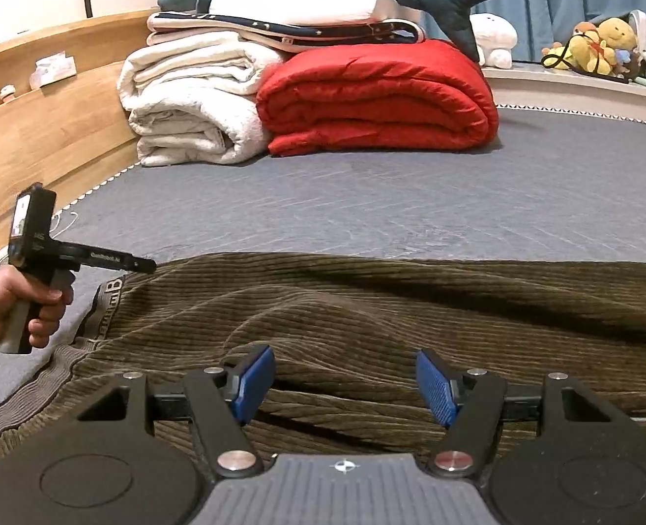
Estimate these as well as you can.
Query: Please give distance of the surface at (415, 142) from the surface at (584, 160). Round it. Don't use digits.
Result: Forty centimetres
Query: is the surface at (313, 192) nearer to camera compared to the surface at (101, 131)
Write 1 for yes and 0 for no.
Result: 1
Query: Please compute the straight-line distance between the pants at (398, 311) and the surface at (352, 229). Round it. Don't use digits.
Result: Twenty-two centimetres
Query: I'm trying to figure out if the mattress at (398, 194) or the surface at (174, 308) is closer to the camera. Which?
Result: The surface at (174, 308)
